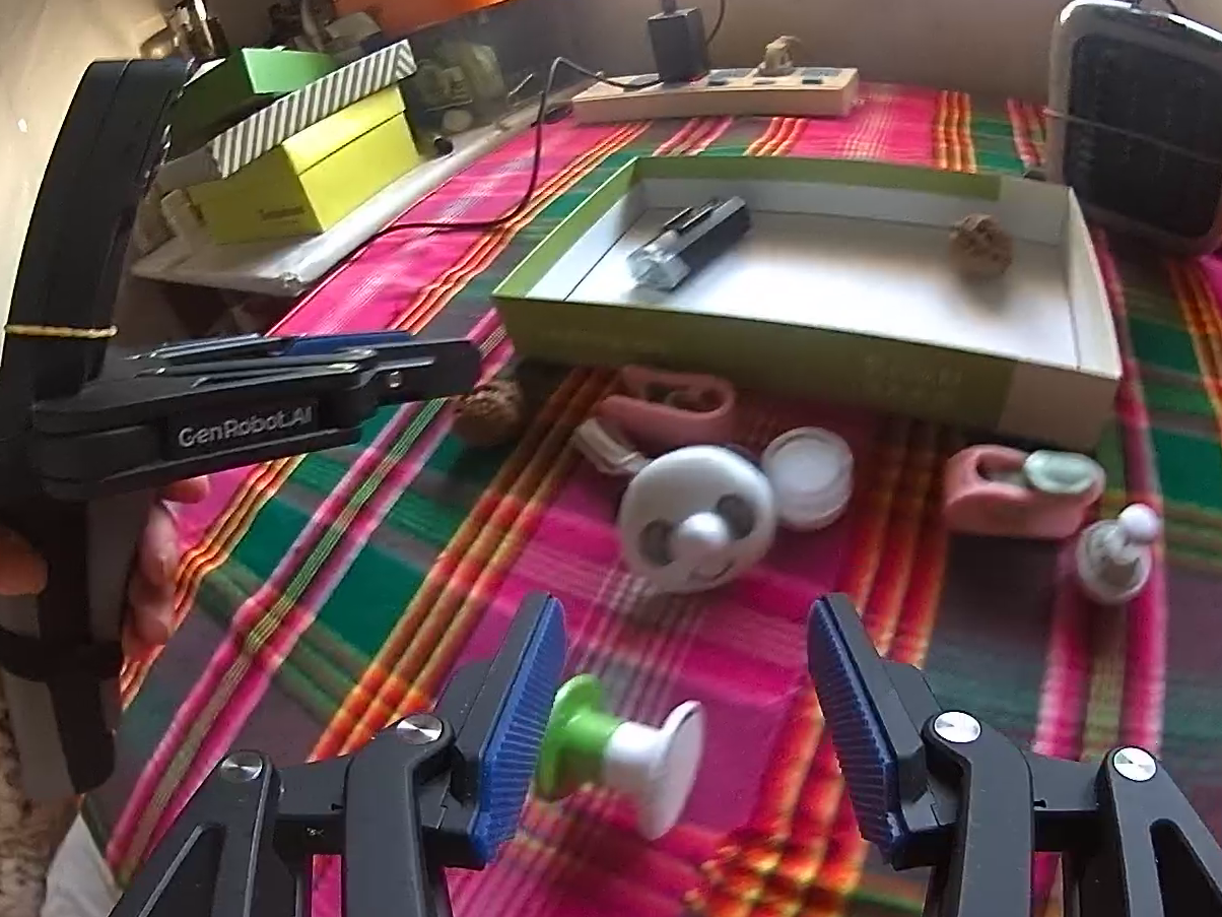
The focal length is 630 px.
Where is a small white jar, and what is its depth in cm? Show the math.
Position in the image: (810, 476)
Edge pixels: (795, 429), (830, 523)
Apparent size = √((830 − 795)² + (523 − 429)²) = 100 px
Physical size ≈ 3.1 cm
Depth = focal length × physical size / apparent size = 630 × 3.1 / 100 = 19.5 cm
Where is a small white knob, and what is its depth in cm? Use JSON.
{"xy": [1117, 552], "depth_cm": 14.1}
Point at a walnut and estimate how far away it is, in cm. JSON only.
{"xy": [980, 241], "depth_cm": 24.4}
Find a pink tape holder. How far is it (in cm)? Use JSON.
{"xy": [1021, 489], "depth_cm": 16.1}
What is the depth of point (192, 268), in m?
0.56
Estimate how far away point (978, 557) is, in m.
0.17
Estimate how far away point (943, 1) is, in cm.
46.0
